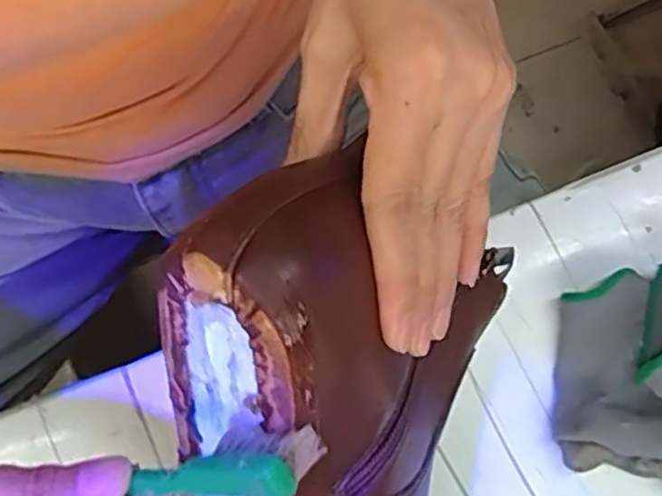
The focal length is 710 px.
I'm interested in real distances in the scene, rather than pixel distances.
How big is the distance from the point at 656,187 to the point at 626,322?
78mm

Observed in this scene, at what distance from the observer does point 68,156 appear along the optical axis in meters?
0.35

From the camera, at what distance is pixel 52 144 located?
1.118 feet

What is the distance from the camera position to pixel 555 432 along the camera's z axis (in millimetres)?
345

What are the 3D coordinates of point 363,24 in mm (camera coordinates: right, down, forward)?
(10, -68, 211)

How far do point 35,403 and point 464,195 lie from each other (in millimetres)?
267

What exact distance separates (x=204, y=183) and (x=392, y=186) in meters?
0.21

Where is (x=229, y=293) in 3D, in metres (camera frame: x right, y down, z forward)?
(-0.027, 0.012, 0.195)

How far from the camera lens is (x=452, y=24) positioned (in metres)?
0.20

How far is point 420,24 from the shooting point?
198 millimetres

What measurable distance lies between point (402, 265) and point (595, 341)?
185mm

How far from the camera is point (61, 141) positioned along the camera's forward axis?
33.9cm

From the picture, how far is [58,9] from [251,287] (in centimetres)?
9.7

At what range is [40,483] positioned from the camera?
8.98 inches

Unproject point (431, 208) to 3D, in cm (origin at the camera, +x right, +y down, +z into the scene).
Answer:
(3.2, -1.3, 22.1)

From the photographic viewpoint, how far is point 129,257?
544 millimetres

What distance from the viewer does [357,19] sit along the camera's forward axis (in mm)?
214

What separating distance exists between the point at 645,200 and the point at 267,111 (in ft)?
0.69
